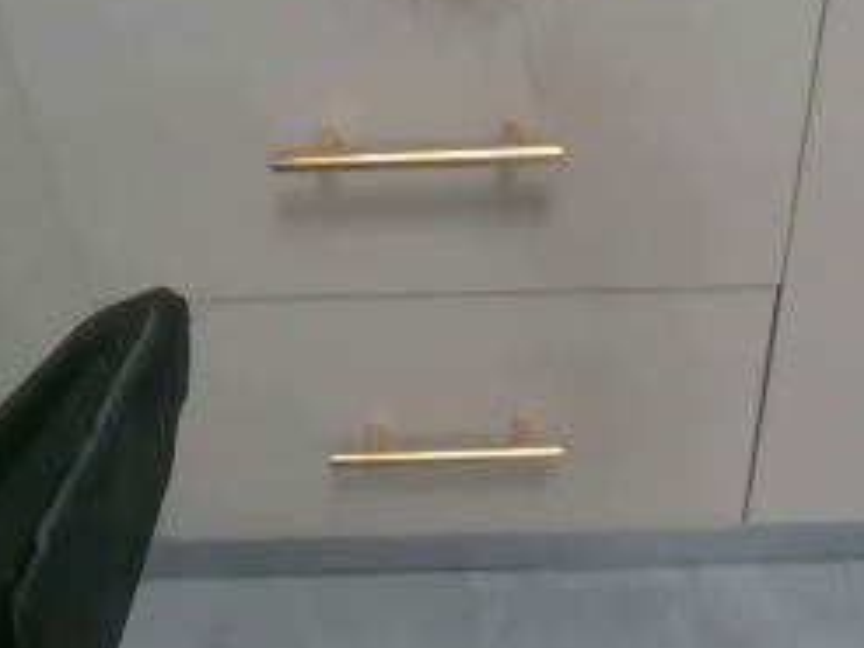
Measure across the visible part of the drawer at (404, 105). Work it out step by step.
Actual size: about 42.0 cm
Endpoints: (37, 114), (806, 96)
Size in the image = sqrt((806 - 37)^2 + (114 - 96)^2) = 769 px
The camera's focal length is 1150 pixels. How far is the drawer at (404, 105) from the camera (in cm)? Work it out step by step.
Depth = focal length * actual size / size in the image = 1150 * 42.0 / 769 = 62.8 cm
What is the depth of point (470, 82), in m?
0.623
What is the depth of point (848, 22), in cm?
61.4
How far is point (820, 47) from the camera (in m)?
0.622
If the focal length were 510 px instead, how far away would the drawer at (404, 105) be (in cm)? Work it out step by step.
Depth = focal length * actual size / size in the image = 510 * 42.0 / 769 = 27.9 cm
